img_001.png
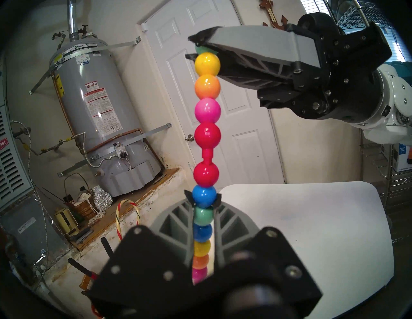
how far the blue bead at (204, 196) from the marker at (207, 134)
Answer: 5 cm
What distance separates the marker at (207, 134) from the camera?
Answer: 11 cm
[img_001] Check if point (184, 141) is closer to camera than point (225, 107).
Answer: no
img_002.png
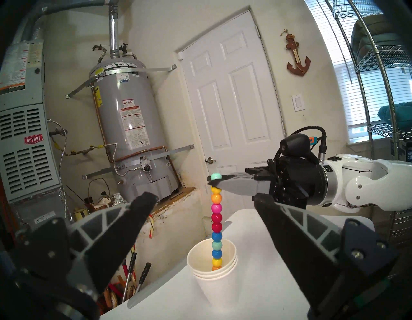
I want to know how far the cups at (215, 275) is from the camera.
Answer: 22 cm
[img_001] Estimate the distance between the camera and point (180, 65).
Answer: 126 cm
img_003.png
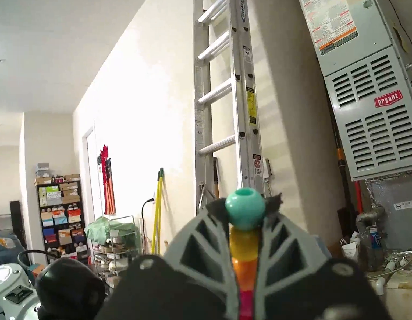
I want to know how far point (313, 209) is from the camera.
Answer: 135 cm
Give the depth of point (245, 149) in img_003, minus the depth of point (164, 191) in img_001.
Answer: -27 cm
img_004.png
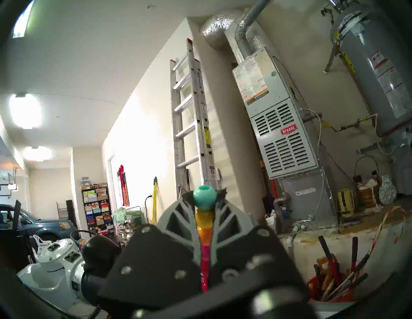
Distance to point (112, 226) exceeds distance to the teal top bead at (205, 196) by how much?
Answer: 375 cm
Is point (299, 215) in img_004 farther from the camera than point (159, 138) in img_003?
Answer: no
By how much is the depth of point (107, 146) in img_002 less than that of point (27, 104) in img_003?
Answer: 293 cm
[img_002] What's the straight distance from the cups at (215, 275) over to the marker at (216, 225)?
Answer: 8 cm
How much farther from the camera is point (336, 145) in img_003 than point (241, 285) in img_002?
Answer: 131 cm
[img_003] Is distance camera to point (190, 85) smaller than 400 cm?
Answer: yes
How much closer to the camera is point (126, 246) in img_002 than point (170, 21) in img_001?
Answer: 106 cm
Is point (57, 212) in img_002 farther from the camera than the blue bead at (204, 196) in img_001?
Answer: yes
